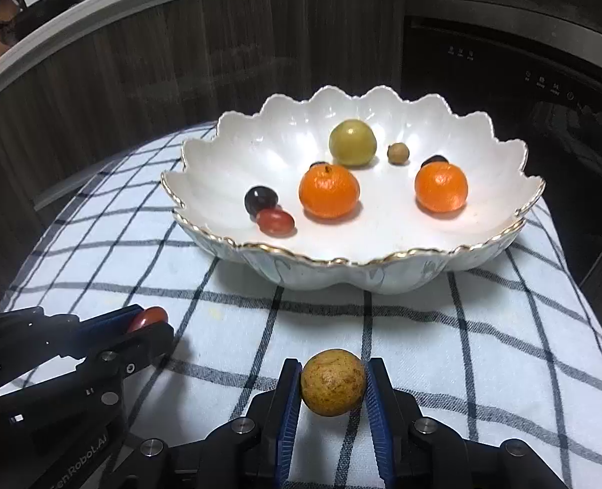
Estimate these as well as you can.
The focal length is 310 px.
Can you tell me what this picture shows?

A scalloped white bowl with gold trim holds assorted small fruits on a checked tablecloth, with black robot grippers in the foreground.

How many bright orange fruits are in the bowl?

There are two bright orange fruits in the bowl.

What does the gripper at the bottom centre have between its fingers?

A round, speckled yellow-brown fruit

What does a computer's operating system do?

It manages the computer's hardware and lets other programs run on it.

does the brownish-yellow round fruit at x=333, y=382 exceed 4cm in distance from the camera

yes

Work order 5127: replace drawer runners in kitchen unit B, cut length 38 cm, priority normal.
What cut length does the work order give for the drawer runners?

38 cm

Could you estimate how far the surface at x=367, y=238 is from the camera in cm?

22.4cm

